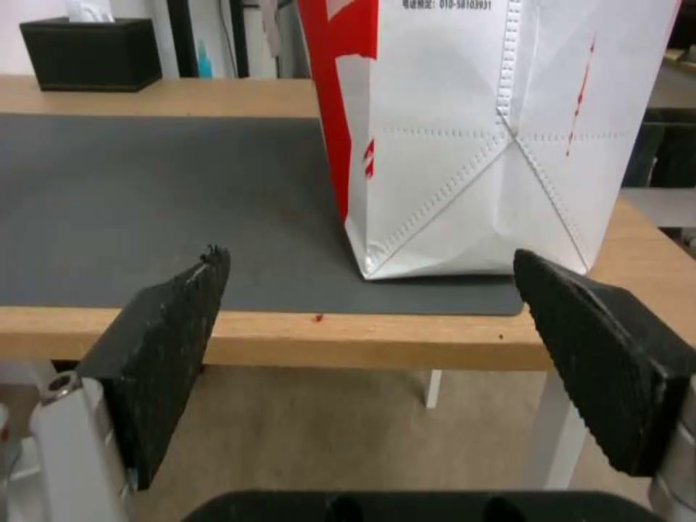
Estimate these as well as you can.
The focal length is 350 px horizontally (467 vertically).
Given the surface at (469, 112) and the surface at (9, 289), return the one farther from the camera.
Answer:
the surface at (9, 289)
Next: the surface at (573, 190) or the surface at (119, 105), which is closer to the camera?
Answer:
the surface at (573, 190)
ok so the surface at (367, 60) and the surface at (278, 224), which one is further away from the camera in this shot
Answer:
the surface at (278, 224)
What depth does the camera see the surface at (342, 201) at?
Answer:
30.8 centimetres
